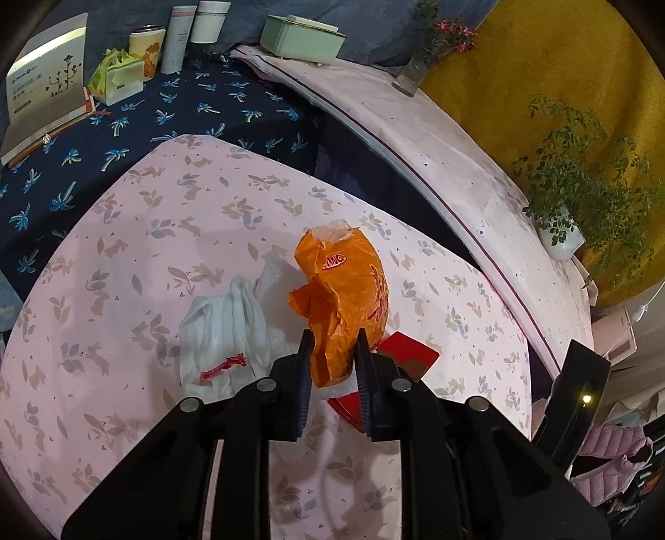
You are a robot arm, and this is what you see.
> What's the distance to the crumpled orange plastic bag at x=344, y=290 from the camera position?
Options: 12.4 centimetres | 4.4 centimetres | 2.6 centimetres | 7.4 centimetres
12.4 centimetres
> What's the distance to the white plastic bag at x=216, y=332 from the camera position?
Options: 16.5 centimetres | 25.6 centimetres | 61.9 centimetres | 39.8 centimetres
16.5 centimetres
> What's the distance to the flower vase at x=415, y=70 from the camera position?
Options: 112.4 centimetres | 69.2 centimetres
69.2 centimetres
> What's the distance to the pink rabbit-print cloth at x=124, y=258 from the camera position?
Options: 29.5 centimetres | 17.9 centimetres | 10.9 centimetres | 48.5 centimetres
17.9 centimetres
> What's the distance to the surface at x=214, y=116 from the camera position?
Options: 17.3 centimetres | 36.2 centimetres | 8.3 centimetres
36.2 centimetres
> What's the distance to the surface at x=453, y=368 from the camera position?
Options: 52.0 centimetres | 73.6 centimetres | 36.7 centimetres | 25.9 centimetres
25.9 centimetres
